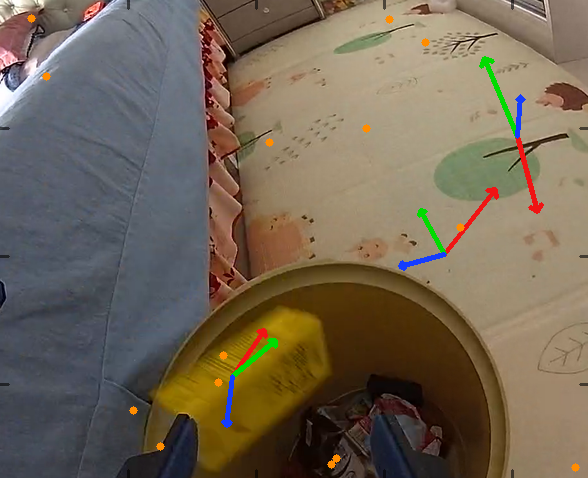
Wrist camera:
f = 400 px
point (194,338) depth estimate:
0.338 metres
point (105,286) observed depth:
0.311 metres
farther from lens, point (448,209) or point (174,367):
point (448,209)
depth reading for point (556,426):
0.378 metres
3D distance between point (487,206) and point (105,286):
0.593 metres
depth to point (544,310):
0.477 metres
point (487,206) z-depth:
0.626 metres
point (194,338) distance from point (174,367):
0.032 metres
